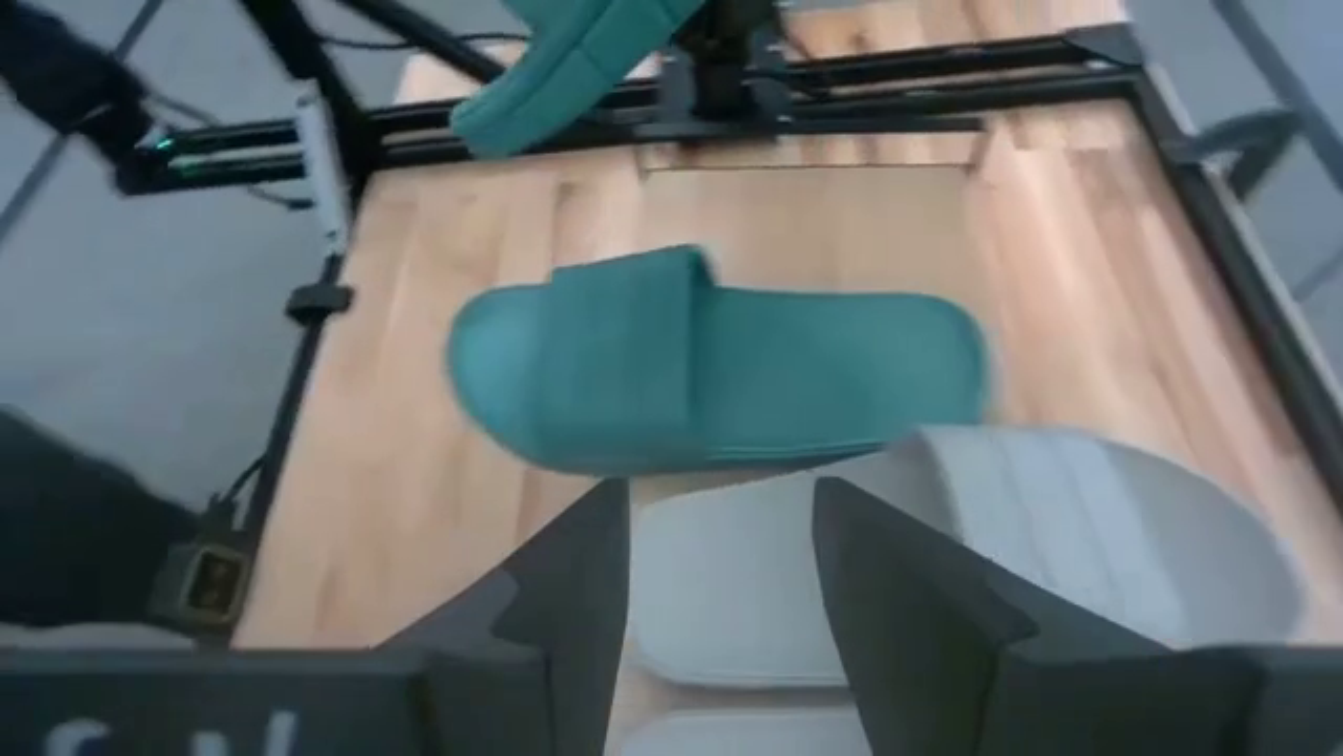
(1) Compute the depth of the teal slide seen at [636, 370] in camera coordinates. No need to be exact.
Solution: It's about 29 centimetres away.
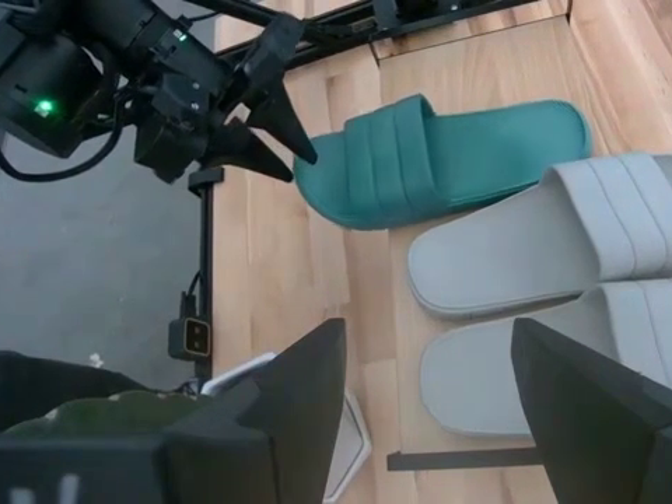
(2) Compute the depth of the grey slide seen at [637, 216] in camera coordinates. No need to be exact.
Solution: It's about 31 centimetres away.
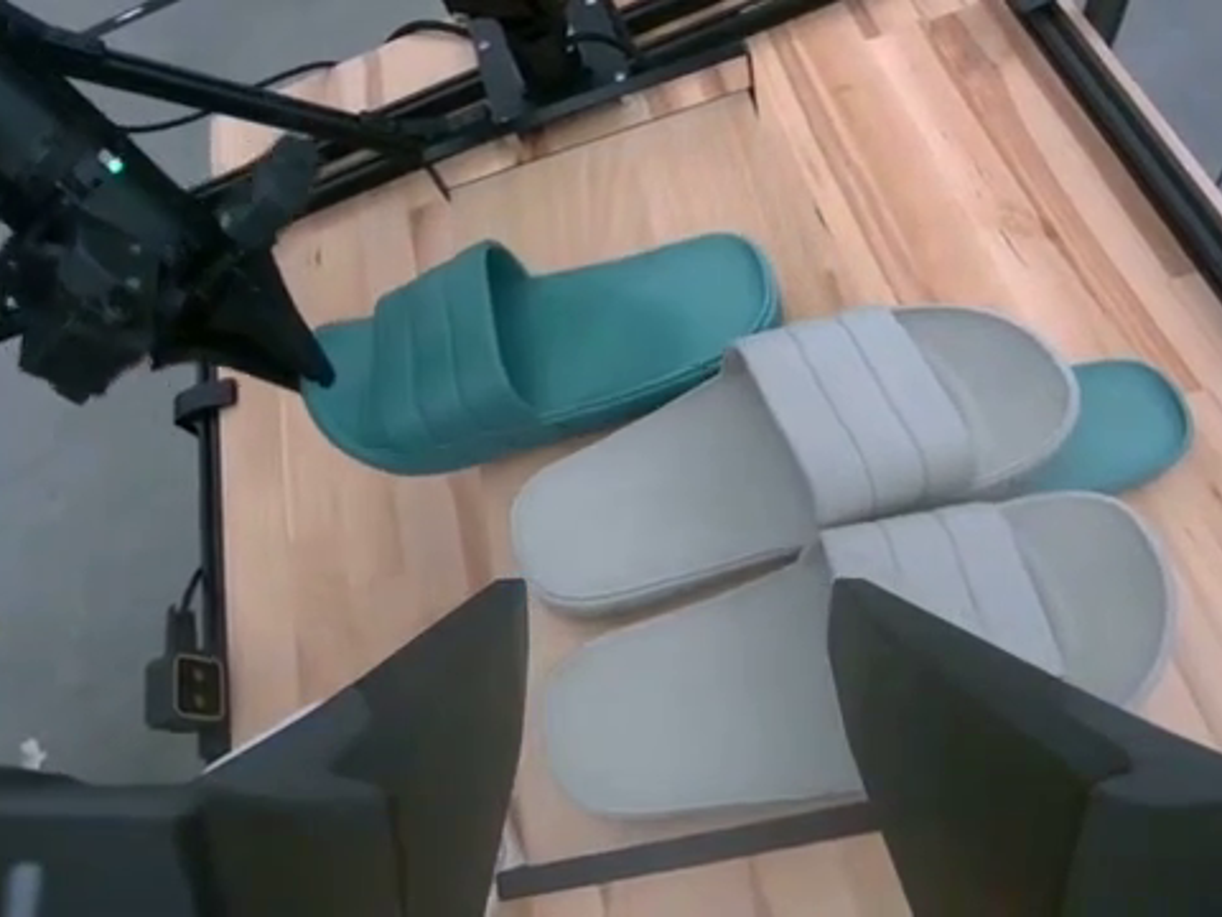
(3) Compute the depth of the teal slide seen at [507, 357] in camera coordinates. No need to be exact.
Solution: It's about 43 centimetres away.
